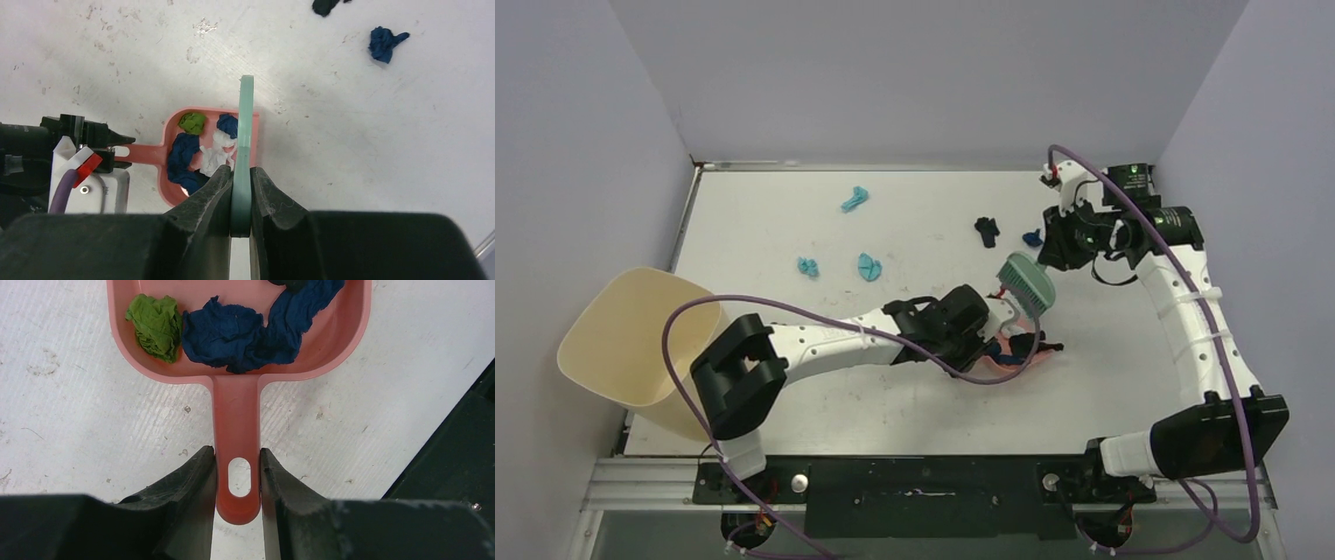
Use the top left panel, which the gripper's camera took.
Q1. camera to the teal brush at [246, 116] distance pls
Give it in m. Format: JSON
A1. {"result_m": 0.167}

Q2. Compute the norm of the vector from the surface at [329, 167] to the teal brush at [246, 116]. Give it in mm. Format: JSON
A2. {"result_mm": 248}

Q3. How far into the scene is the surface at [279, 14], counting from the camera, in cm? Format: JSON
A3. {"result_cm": 36.4}

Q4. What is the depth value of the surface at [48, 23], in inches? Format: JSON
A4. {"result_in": 15.8}

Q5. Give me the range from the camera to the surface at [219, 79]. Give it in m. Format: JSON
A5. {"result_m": 0.381}

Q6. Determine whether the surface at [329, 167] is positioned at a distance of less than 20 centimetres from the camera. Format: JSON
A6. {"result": false}

